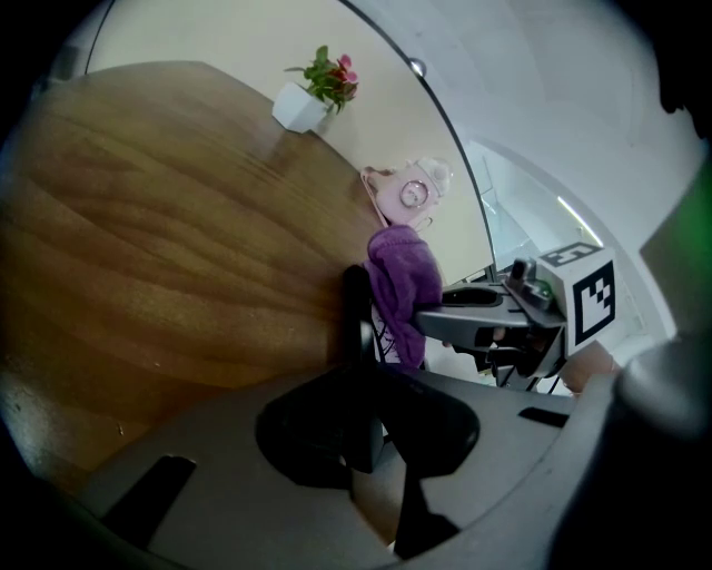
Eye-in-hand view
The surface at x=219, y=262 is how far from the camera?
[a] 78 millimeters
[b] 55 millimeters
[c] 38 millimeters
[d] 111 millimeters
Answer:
a
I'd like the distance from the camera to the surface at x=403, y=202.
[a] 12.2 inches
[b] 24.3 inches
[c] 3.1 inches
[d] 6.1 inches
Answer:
a
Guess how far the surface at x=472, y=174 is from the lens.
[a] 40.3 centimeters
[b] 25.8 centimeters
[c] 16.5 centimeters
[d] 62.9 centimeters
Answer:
a
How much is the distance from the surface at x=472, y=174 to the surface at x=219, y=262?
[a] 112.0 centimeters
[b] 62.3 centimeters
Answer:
b
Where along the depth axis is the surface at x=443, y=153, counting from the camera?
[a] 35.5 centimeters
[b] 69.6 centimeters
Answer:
a
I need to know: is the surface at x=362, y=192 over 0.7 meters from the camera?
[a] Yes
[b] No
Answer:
b
